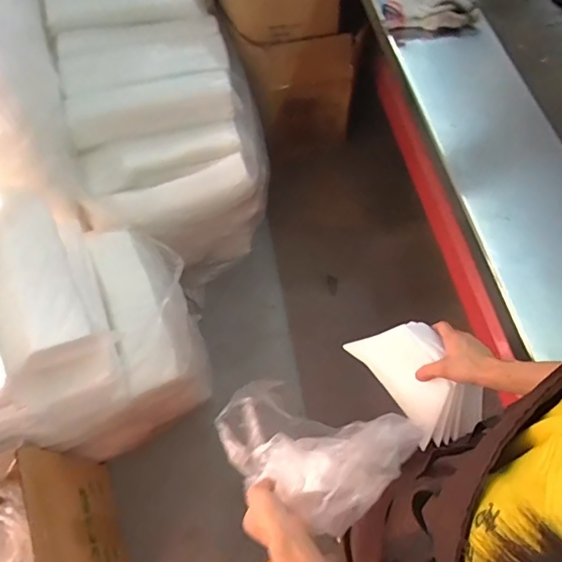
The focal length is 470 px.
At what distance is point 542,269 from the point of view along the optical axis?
717mm

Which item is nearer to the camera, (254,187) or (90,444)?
(90,444)

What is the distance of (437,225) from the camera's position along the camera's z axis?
1.297 meters

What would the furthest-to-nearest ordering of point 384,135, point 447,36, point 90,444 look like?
point 384,135
point 90,444
point 447,36

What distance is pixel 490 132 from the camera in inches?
38.58

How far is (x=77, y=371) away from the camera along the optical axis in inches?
36.94

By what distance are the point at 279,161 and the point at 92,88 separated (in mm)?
581

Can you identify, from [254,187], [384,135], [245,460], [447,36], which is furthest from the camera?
[384,135]

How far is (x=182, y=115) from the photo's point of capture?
127.1 cm

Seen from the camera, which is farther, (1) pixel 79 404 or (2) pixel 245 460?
(1) pixel 79 404

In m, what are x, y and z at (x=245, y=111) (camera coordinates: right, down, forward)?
(-0.103, -0.492, 1.341)

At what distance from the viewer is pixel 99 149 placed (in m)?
1.278

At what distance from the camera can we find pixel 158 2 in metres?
1.310

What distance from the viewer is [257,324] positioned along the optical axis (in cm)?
145.0

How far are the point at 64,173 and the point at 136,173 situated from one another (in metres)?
0.205

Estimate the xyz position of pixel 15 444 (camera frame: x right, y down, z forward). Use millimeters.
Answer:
(-495, 305, 914)

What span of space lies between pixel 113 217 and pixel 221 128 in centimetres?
37.9

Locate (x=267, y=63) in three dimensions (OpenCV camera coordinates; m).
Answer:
(-0.038, -0.645, 1.365)

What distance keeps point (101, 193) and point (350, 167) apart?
0.745 metres

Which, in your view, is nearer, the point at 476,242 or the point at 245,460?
the point at 245,460

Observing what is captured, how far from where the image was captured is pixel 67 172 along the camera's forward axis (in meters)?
1.180

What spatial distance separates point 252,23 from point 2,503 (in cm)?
135.0

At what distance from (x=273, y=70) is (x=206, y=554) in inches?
52.90
